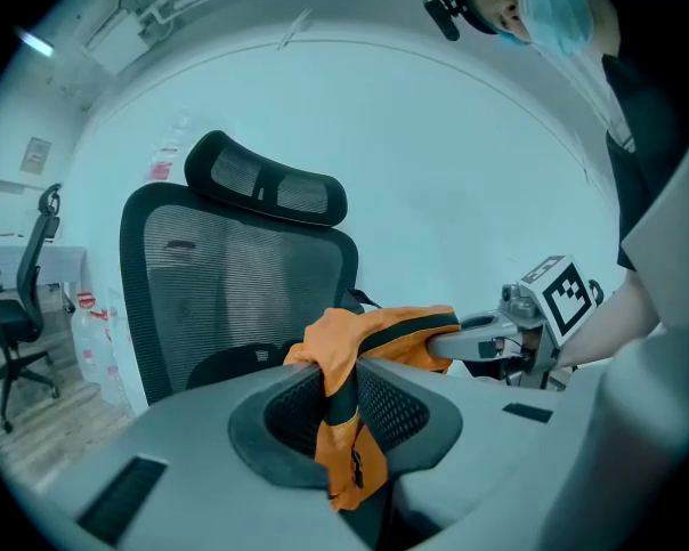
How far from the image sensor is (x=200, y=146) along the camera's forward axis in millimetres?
198

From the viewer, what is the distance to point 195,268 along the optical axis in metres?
0.249

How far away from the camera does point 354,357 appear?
0.328ft

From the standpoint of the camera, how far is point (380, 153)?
21.84 inches

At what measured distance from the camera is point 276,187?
1.239ft

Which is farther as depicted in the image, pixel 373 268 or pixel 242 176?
pixel 373 268

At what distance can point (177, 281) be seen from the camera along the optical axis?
0.224 meters

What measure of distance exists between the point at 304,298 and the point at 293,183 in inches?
11.80

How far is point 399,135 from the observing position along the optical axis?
21.65 inches

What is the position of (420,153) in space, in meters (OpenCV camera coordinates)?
(0.296, -0.471, 0.557)

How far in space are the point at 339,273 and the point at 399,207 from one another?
32.3 centimetres

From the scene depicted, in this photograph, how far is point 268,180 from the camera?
0.364 m

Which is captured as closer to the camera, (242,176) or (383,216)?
(242,176)

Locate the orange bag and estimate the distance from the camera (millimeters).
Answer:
(349, 382), 96 millimeters

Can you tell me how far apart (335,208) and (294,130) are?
443 millimetres

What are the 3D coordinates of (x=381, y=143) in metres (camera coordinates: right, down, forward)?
(0.143, -0.500, 0.552)

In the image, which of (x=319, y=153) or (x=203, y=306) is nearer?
(x=203, y=306)

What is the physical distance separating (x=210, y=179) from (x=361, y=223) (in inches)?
17.56
